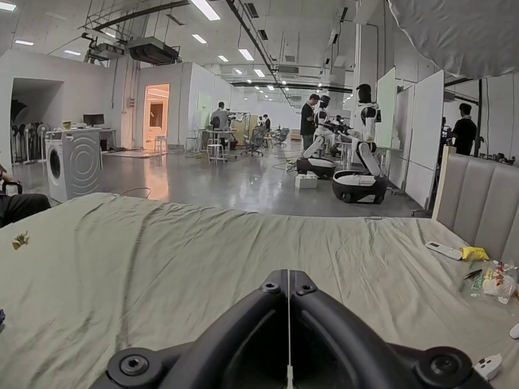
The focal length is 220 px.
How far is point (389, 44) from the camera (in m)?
5.248
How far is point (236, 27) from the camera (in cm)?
595.7
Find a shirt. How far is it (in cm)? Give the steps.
Position in the image: (307, 126)
Edge pixels: (307, 102), (307, 135)
Size in pixels = 135 - 102 = 33 px
Real size ~ 69.5 cm
Depth = focal length * real size / size in pixels = 220 * 69.5 / 33 = 463.3 cm
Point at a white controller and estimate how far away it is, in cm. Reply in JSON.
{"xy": [452, 253], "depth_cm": 64.2}
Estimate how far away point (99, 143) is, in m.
2.031
